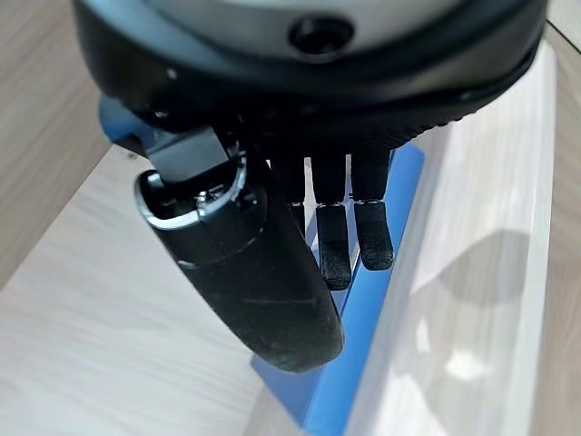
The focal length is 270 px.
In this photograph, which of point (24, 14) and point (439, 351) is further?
point (24, 14)

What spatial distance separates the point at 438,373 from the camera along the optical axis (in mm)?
153

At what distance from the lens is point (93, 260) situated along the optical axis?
0.324 meters

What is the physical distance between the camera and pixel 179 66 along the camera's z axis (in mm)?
42

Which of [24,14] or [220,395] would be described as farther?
[220,395]

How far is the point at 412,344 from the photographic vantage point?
17.6 cm

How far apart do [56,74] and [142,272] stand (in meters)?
0.242

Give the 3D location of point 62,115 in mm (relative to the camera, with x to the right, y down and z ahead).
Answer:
(-266, -130, 320)

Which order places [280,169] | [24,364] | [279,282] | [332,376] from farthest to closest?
1. [24,364]
2. [332,376]
3. [280,169]
4. [279,282]

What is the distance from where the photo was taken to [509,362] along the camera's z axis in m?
0.125

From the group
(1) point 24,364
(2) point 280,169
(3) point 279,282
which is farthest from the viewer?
(1) point 24,364

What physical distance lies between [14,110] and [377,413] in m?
0.424

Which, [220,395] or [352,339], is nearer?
[352,339]

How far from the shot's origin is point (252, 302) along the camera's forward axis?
0.224 ft

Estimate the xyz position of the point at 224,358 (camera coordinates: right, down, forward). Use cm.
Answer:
(-8.3, 16.9, 35.4)

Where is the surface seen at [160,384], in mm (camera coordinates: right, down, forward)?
(-152, 185, 322)

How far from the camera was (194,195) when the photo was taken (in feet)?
0.187

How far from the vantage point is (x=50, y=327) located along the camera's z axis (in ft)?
0.978

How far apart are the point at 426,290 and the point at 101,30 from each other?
0.201 metres

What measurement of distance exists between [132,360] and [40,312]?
110 mm

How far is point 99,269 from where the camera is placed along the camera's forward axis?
0.325 meters

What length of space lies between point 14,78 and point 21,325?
0.252m

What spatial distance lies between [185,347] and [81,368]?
4.27 inches
